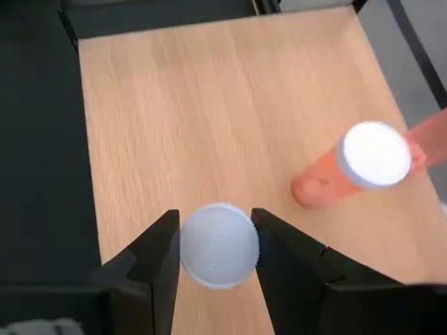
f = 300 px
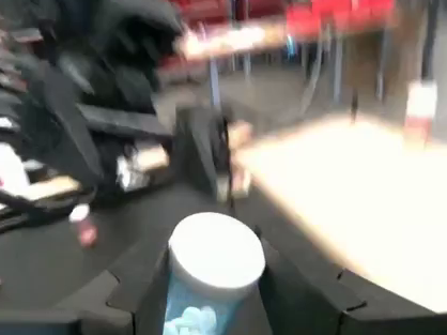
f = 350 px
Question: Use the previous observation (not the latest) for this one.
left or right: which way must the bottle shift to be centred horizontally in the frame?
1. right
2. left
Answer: 2

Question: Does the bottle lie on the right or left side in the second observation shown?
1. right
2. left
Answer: 2

